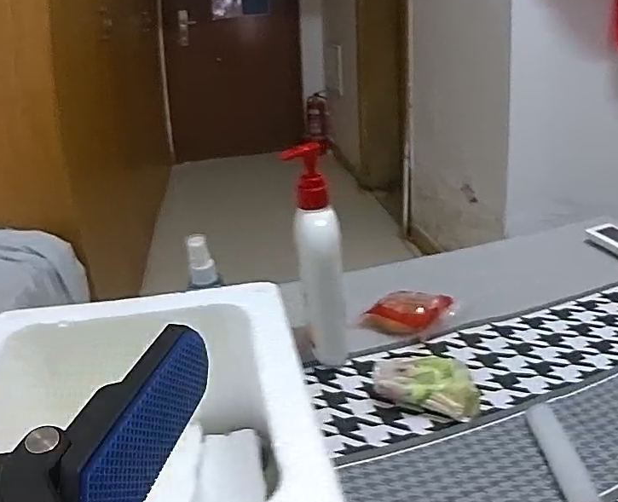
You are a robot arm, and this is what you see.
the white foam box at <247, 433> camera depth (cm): 31
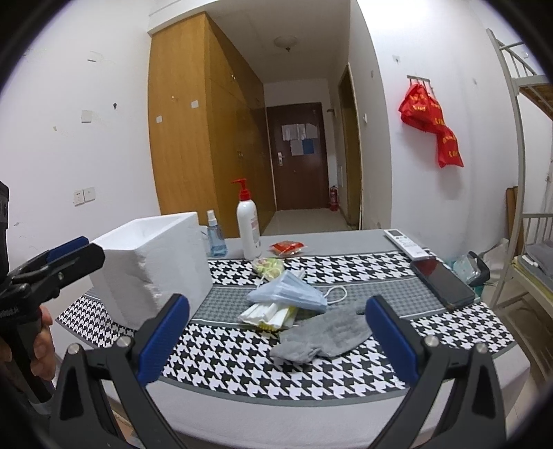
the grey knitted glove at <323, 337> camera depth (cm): 27
